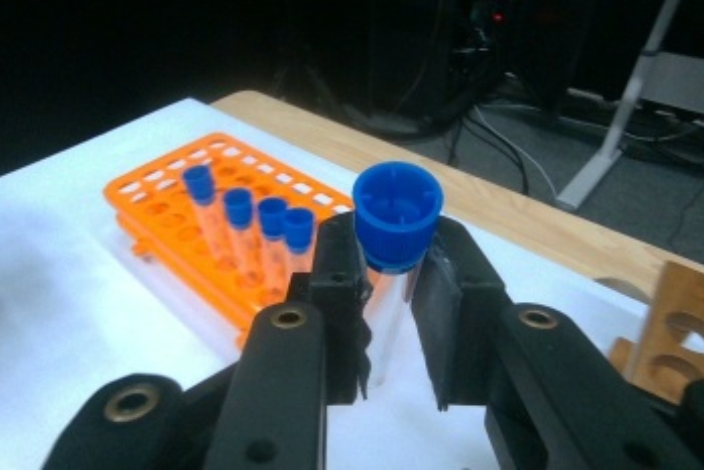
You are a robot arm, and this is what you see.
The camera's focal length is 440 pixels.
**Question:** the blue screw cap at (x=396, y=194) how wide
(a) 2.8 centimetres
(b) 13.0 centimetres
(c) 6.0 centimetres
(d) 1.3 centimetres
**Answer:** (d) 1.3 centimetres

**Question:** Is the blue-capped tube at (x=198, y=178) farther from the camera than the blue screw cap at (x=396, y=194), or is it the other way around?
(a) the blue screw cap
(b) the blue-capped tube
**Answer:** (b) the blue-capped tube

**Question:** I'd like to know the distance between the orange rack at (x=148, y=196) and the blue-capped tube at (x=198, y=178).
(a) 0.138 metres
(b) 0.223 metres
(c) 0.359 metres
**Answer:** (a) 0.138 metres

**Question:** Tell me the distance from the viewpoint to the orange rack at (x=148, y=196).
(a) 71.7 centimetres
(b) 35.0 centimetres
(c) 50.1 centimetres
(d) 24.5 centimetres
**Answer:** (b) 35.0 centimetres

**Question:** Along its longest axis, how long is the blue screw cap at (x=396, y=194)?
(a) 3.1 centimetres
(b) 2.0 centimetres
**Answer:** (b) 2.0 centimetres

